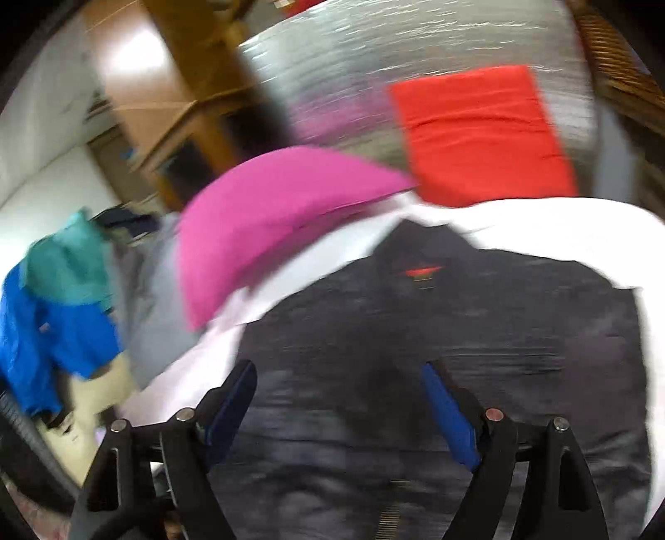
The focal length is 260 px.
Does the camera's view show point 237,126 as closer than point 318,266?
No

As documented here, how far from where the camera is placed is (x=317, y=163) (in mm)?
341

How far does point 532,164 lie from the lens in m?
0.349

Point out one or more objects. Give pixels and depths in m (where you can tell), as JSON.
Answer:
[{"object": "silvery quilted panel", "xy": [374, 62]}, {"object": "magenta pillow", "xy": [266, 216], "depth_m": 0.307}, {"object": "orange-red cushion", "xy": [478, 133], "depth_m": 0.396}, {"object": "black jacket", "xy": [478, 332], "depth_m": 0.228}]

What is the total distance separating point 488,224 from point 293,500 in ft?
1.487

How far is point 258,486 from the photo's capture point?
0.642 ft

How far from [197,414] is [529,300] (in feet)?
0.966

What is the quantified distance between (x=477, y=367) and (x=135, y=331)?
0.616 meters

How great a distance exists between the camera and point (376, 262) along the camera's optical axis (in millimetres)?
333

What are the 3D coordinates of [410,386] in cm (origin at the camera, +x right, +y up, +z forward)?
(7.0, -8.9, 22.3)

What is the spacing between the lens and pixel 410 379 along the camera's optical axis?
0.228m

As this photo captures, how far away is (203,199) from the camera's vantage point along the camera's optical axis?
377 millimetres

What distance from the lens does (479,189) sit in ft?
1.349

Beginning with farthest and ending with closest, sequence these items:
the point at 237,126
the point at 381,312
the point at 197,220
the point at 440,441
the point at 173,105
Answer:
the point at 237,126, the point at 173,105, the point at 197,220, the point at 381,312, the point at 440,441

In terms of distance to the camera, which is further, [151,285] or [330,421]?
[151,285]

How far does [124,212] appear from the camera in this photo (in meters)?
0.611

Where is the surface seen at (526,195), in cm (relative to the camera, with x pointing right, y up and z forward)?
(36.5, 18.5, 36.6)
